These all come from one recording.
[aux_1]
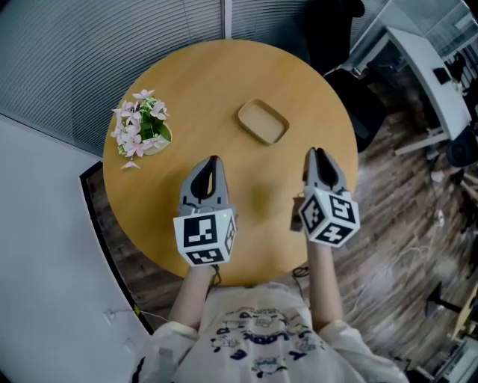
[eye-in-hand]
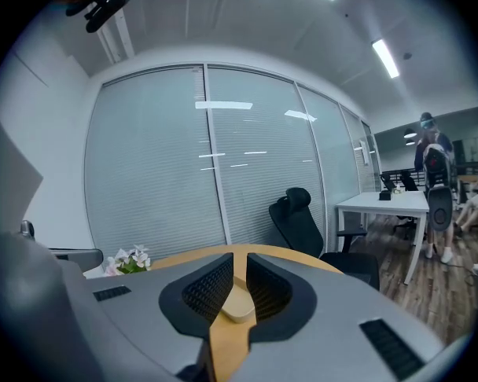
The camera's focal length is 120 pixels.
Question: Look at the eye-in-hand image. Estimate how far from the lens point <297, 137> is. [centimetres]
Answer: Its depth is about 104.8 centimeters.

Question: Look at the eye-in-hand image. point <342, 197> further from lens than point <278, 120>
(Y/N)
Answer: Y

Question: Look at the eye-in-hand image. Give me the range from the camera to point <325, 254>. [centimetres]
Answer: The depth is 78.6 centimeters.

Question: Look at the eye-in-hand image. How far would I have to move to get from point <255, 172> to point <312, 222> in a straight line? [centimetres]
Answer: About 63.8 centimeters, straight-line.

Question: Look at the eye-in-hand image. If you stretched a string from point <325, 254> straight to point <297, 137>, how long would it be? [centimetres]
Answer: The distance is about 111.0 centimeters.

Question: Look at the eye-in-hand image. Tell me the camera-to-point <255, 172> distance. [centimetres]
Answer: Depth: 91.1 centimeters.

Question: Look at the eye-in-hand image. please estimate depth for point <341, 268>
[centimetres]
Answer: 56.7 centimeters from the camera.

